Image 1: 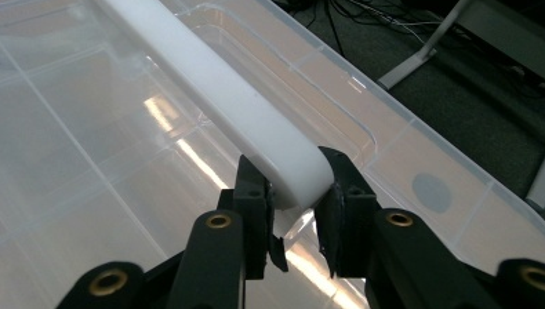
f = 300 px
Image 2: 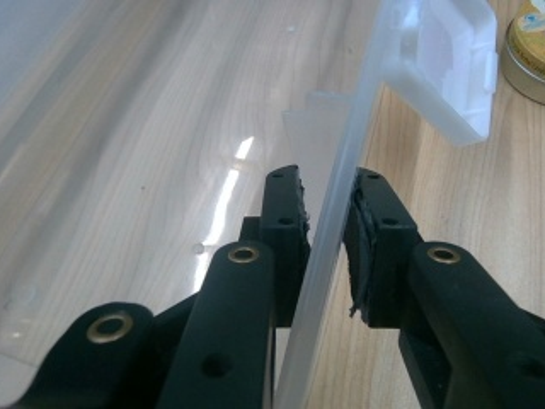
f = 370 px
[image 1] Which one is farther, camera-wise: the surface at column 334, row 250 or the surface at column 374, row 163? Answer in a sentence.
That would be the surface at column 374, row 163.
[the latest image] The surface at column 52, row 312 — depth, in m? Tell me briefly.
Somewhere near 0.186 m.
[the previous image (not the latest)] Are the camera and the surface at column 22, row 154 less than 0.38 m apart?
Yes.
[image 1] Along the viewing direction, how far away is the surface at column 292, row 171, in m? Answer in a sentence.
The surface at column 292, row 171 sits about 0.092 m away.
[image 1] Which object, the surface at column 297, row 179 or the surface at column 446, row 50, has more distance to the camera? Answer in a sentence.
The surface at column 446, row 50, it's more distant.
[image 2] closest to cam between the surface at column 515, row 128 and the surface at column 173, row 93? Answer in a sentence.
The surface at column 515, row 128 is in front.
